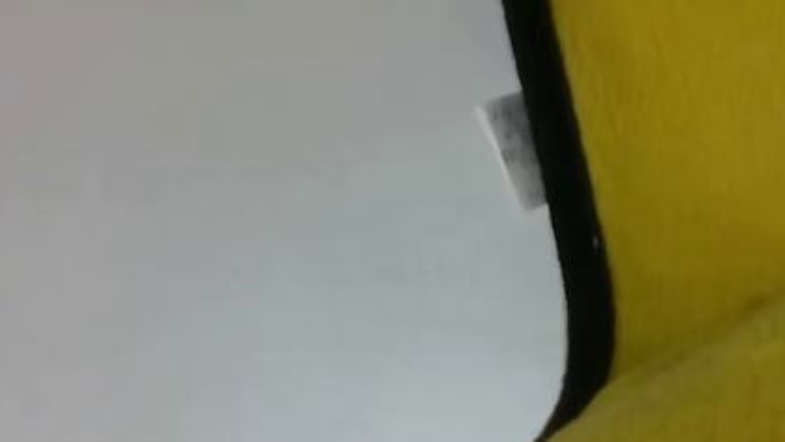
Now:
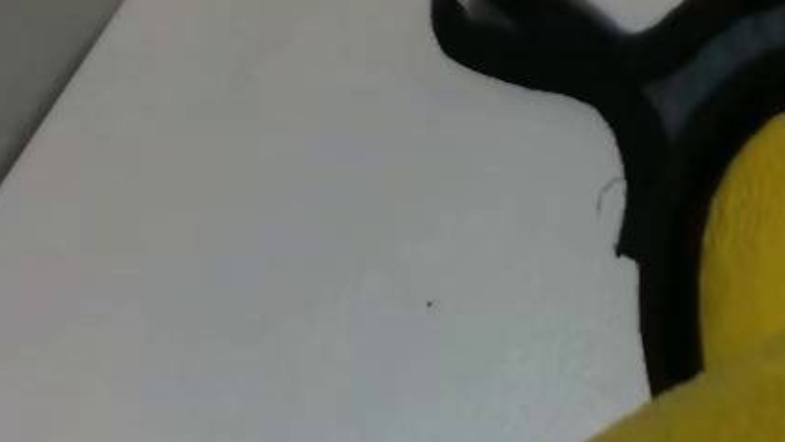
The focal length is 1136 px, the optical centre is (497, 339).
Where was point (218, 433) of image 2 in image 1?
[139, 39]
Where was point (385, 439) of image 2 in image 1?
[284, 34]
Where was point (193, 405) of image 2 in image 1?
[117, 16]
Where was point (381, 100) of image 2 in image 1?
out of view
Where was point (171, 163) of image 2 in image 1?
out of view
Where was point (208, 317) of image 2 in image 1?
out of view
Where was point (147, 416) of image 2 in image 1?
[75, 29]
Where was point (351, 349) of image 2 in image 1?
out of view
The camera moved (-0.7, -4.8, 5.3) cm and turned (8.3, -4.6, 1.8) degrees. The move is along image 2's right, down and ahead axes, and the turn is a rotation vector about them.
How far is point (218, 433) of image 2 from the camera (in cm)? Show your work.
Same point in image 1: (139, 39)
Lens distortion: small
Without the rotation = (139, 39) rotated by (-8.3, 4.6, -1.8) degrees = (239, 224)
Disparity in y = 224 - 433 = -209 px
Pixels from centre = 224 - 339 = -115 px
Depth = (focal length * move down - pixels from centre * move ahead) / disparity = (1136 * (-4.8) - (-115) * 5.3) / (-209) = (-5452.8 - (-609.5)) / (-209) = -4843.3 / (-209) = 23.2 cm
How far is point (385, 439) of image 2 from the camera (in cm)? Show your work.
Same point in image 1: (284, 34)
Lens distortion: small
Without the rotation = (284, 34) rotated by (-8.3, 4.6, -1.8) degrees = (375, 213)
Disparity in y = 213 - 439 = -226 px
Pixels from centre = 213 - 339 = -126 px
Depth = (focal length * move down - pixels from centre * move ahead) / disparity = (1136 * (-4.8) - (-126) * 5.3) / (-226) = (-5452.8 - (-667.8)) / (-226) = -4785 / (-226) = 21.2 cm
